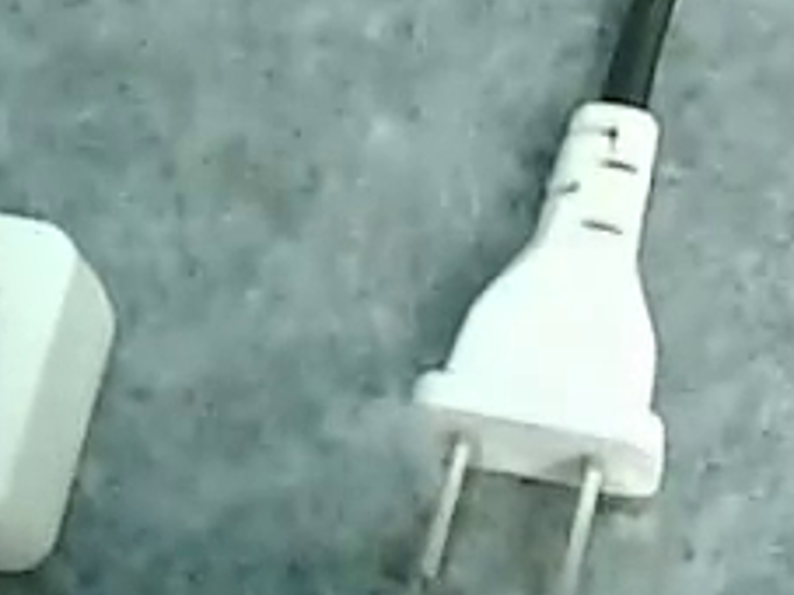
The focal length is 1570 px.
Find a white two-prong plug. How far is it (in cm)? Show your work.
Position in the image: (536, 397)
Edges: (448, 354), (654, 350)
Apparent size = √((654 - 448)² + (354 - 350)²) = 206 px
True size ≈ 1.9 cm
Depth = focal length × true size / apparent size = 1570 × 1.9 / 206 = 14.5 cm
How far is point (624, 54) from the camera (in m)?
0.168
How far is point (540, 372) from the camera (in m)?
0.145
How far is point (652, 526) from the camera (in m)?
0.153
